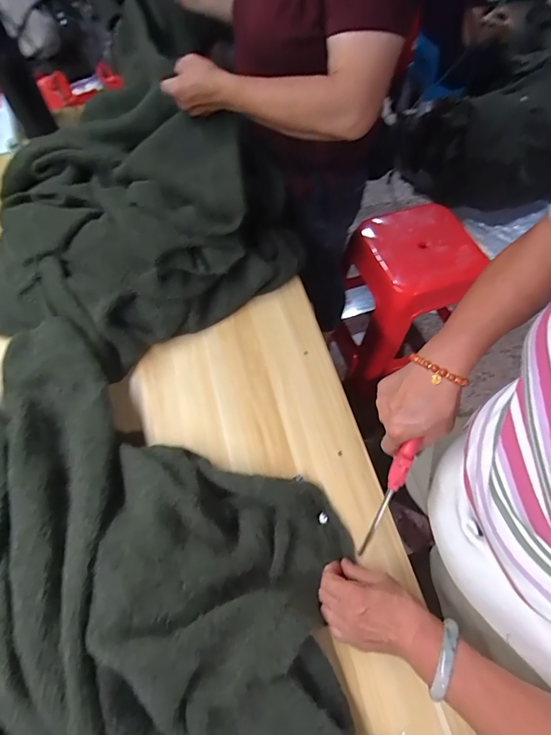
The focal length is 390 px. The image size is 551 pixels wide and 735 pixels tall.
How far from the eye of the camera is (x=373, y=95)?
0.54 m

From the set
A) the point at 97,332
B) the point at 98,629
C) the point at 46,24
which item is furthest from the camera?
the point at 46,24

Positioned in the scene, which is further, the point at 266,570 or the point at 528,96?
the point at 528,96

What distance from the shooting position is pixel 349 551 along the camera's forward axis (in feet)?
1.62

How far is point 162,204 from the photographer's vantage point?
623 millimetres

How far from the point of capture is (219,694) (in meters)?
0.39

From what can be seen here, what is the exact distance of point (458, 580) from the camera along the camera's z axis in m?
0.40

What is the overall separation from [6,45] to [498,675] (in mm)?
1308

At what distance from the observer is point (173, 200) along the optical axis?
630mm

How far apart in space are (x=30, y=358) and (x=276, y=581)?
484mm

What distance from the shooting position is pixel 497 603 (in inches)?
14.34

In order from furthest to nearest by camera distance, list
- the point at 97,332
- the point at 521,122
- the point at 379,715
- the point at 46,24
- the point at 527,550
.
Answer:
the point at 521,122 > the point at 46,24 > the point at 97,332 > the point at 379,715 > the point at 527,550

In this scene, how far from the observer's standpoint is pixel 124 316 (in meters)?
0.60

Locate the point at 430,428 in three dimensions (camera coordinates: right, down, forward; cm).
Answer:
(16.3, 6.4, 40.6)

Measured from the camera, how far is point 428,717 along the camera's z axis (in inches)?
16.89

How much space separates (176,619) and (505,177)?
2.08 metres

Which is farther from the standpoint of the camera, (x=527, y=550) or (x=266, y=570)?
(x=266, y=570)

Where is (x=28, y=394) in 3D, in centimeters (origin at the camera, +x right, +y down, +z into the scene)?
(-36.0, 3.9, 56.1)

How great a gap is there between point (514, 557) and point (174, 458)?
379 millimetres

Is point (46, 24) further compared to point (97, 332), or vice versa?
point (46, 24)

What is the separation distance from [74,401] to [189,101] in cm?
47.8

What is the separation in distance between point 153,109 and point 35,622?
0.71 m

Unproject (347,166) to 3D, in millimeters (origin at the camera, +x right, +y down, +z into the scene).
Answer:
(145, -407, 780)
